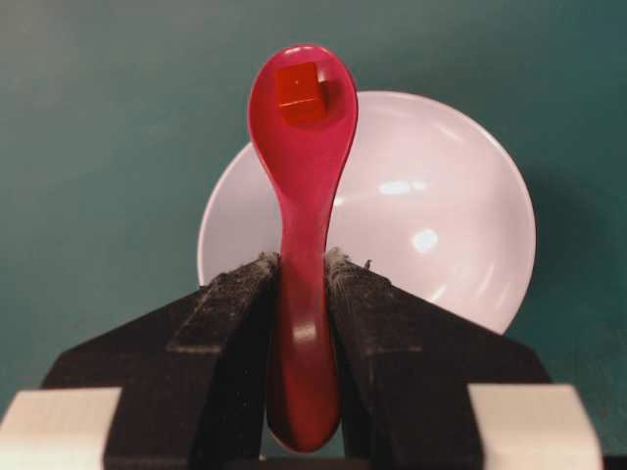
The camera is separated from the pink-red spoon at pixel (301, 176) by 6.8 inches.
Between the spot at pixel (92, 31) and the spot at pixel (436, 255), the one lying at greater depth is the spot at pixel (92, 31).
The camera sees the spot at pixel (456, 126) at a depth of 11.9 inches.
Measured from the camera, the spot at pixel (611, 353) is 12.1 inches away.
From the look of it, the spot at pixel (443, 303) is 12.4 inches from the camera.
Between the spot at pixel (183, 84) and the spot at pixel (527, 177), the object deeper in the scene is the spot at pixel (183, 84).
